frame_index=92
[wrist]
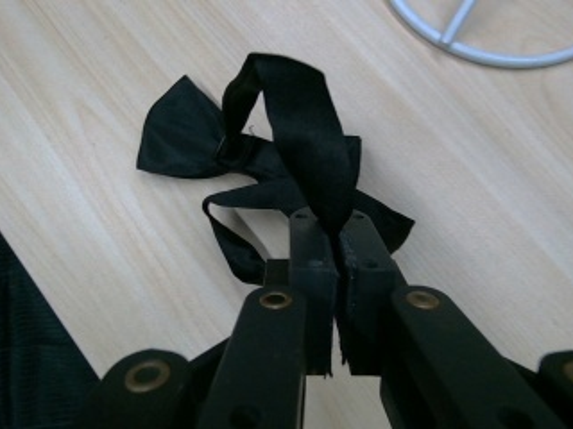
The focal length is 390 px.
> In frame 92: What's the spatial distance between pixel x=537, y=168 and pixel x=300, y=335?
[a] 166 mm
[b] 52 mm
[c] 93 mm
a
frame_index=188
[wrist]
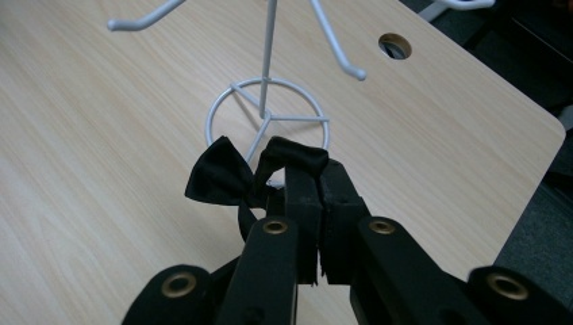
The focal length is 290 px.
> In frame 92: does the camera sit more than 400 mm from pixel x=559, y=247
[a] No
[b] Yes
a
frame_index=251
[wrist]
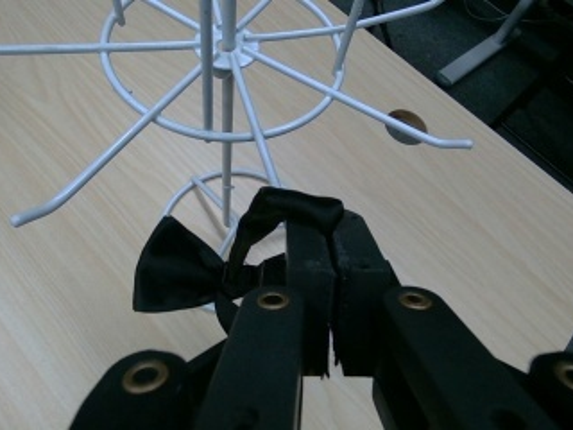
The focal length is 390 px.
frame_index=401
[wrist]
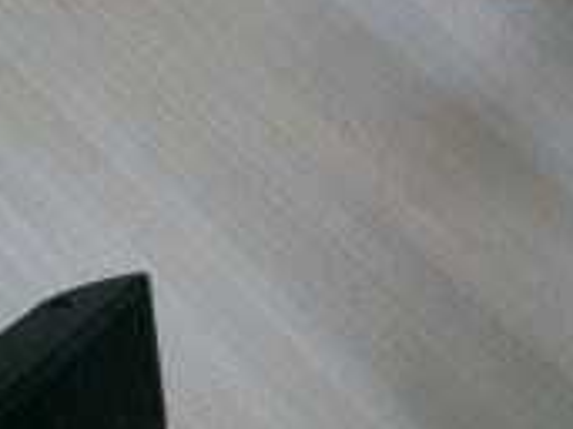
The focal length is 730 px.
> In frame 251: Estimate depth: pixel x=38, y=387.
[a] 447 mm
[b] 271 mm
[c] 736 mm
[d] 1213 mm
b
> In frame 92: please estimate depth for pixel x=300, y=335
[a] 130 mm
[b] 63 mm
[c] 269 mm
b
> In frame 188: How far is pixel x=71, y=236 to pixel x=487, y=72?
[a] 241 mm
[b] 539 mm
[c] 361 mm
b
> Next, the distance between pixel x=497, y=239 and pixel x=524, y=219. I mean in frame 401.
9 mm
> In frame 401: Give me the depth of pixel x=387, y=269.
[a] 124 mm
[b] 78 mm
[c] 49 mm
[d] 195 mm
d
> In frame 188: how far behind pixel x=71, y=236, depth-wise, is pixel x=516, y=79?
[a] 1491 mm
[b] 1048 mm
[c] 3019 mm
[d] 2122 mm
b
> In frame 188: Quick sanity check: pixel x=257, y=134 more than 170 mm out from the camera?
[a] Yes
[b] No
a
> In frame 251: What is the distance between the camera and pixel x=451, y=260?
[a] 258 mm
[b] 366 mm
b
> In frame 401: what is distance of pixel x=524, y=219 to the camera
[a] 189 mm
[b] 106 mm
a
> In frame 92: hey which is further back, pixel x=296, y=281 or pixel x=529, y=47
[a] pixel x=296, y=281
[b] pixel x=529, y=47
b
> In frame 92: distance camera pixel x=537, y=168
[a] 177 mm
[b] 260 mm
a
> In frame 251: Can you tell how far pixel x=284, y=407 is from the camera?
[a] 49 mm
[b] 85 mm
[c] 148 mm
a
